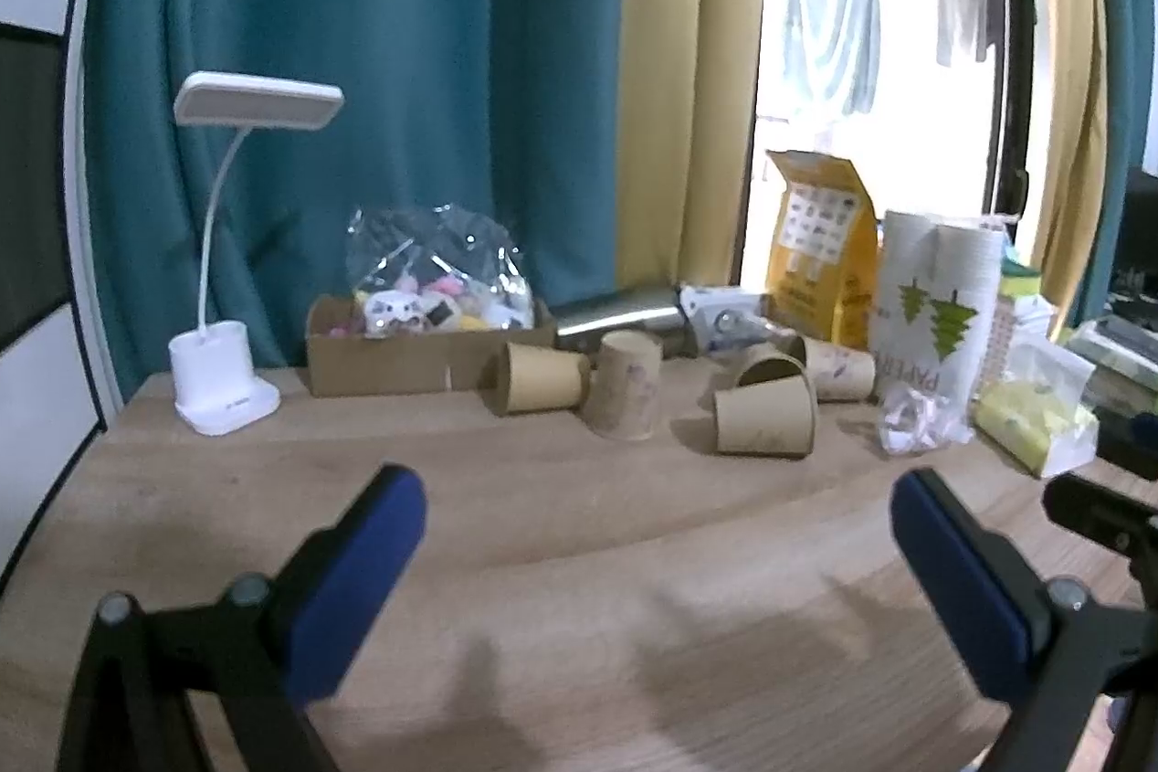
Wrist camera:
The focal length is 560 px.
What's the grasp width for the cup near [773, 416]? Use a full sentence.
The real-world width of the cup near [773, 416] is close to 8.7 centimetres.
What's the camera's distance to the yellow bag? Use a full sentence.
Along the camera's viewing axis, the yellow bag is 63.1 centimetres out.
